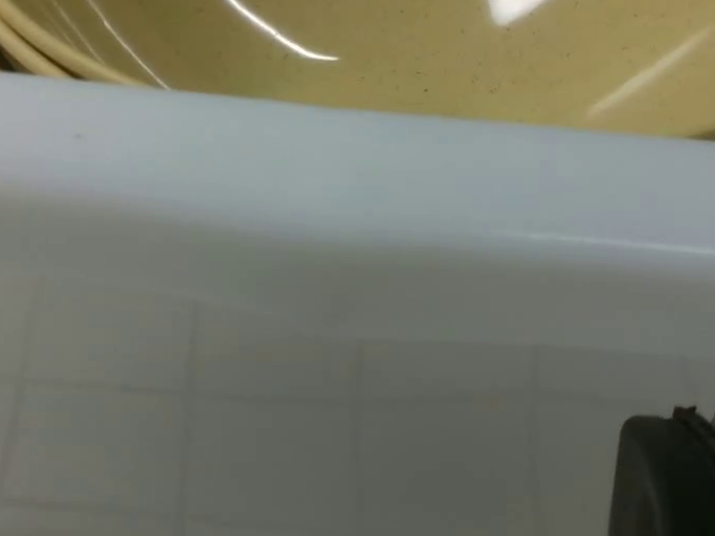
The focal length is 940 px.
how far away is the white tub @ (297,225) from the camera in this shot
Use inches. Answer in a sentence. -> Relative to the camera, the white tub @ (297,225) sits at a depth of 4.8 inches.
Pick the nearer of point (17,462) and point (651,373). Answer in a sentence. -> From the camera's viewpoint, the closer of point (17,462) and point (651,373) is point (651,373).
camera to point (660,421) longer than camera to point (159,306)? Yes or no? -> no
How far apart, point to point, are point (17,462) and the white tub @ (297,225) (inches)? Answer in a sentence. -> The distance separating point (17,462) and the white tub @ (297,225) is roughly 4.6 inches.
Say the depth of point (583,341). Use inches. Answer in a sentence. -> The scene depth at point (583,341) is 5.2 inches.
